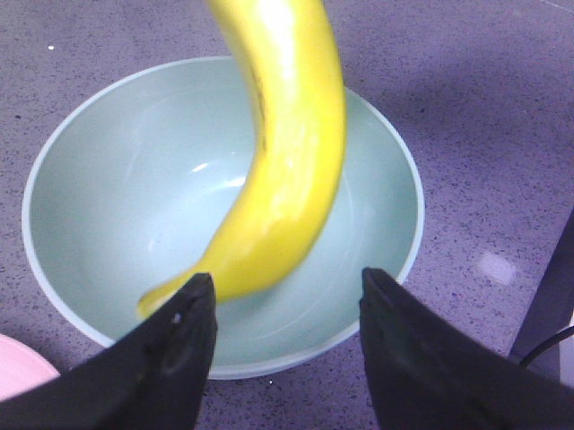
**Question:** Calculate the distance from the surface at <73, 199> to the surface at <25, 290>.
(A) 0.04 metres (B) 0.08 metres
**Answer:** (B)

**Question:** Is the surface at <428, 339> located more distant from the camera compared to the surface at <25, 290>?
(A) Yes (B) No
**Answer:** (B)

**Question:** What's the z-distance of the surface at <403, 268> from the camera?
(A) 0.32 metres (B) 0.13 metres (C) 0.20 metres
**Answer:** (C)

**Question:** ok so the surface at <542, 132> and the surface at <71, 297>, which one is further away from the camera in this shot
(A) the surface at <542, 132> (B) the surface at <71, 297>
**Answer:** (A)

